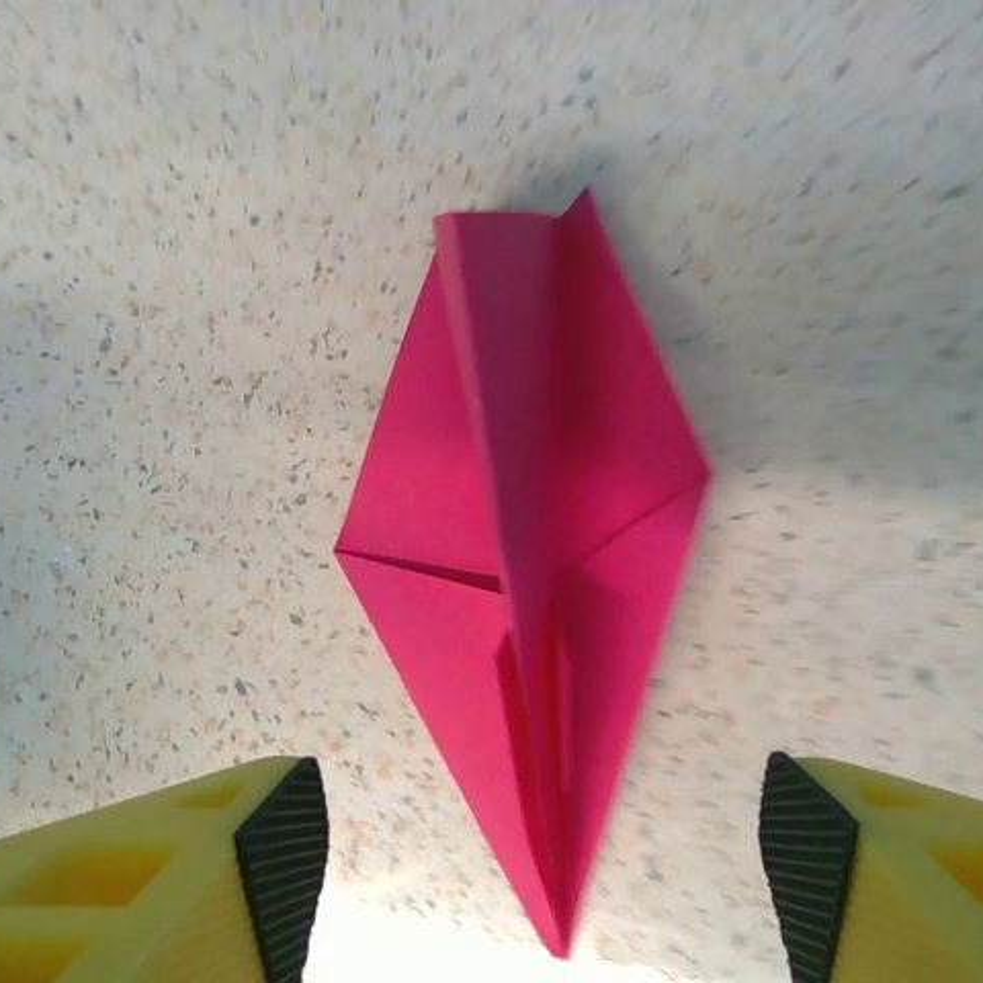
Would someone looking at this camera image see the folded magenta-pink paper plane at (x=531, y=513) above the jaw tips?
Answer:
Yes.
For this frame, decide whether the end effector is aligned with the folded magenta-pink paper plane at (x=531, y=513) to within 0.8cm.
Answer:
no
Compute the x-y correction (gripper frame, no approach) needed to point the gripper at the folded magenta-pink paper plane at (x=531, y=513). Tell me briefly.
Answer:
It's 0.2cm left and 2.0cm down.
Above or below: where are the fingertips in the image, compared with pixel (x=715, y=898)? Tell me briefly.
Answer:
In the image, the fingertips are above pixel (x=715, y=898).
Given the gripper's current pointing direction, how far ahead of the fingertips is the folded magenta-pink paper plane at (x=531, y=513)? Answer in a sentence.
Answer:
In the gripper's forward direction, the gap from the tips to the folded magenta-pink paper plane at (x=531, y=513) measures 11.2cm.
